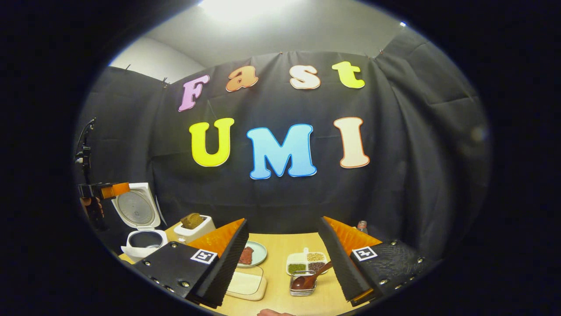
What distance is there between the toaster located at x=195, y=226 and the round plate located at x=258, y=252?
~0.311 m

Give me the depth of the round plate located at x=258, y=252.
~0.498 m

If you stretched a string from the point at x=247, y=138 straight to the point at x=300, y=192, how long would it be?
~0.440 m

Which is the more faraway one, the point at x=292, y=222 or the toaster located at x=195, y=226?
The point at x=292, y=222

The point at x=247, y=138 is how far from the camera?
~0.756 m

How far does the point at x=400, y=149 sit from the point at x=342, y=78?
~0.639 m

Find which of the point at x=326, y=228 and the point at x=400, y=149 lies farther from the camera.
The point at x=400, y=149

